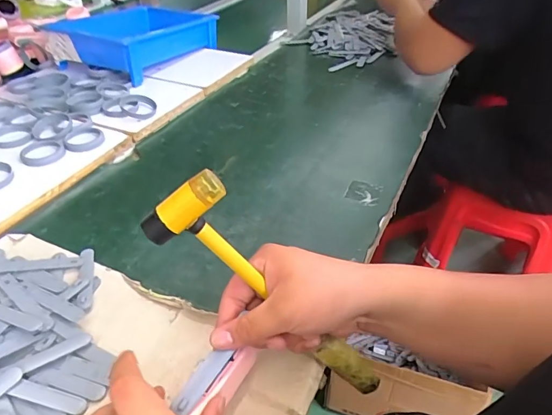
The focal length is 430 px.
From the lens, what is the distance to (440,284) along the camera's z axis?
34.9 centimetres

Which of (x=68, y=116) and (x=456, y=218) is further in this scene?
(x=456, y=218)

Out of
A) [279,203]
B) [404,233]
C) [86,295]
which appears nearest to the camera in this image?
[86,295]

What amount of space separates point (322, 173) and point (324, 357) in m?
0.33

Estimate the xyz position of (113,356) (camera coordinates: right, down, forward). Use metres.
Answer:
(-0.149, 0.137, 0.392)

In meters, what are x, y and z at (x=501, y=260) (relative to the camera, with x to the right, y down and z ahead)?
(0.830, 0.196, 1.548)

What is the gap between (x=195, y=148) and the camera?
668 millimetres

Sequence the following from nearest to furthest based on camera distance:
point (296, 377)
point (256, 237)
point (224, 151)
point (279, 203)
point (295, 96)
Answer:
point (296, 377)
point (256, 237)
point (279, 203)
point (224, 151)
point (295, 96)

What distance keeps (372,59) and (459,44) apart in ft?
0.80

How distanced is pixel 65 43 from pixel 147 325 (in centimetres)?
66.6

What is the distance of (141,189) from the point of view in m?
0.60

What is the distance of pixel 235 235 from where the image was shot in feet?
1.71

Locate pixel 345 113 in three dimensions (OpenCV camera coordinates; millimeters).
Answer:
(124, -166, 762)

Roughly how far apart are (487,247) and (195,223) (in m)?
1.48

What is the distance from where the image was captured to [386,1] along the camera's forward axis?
3.604 ft

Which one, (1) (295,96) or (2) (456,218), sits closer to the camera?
(1) (295,96)

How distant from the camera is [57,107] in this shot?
0.74 m

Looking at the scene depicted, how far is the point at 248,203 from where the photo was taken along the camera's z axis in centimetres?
58.9

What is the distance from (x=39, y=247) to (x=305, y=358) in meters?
0.34

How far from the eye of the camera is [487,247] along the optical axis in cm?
152.8

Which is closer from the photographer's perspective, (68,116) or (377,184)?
(377,184)

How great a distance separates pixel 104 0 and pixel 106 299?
1322mm

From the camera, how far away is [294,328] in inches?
12.70
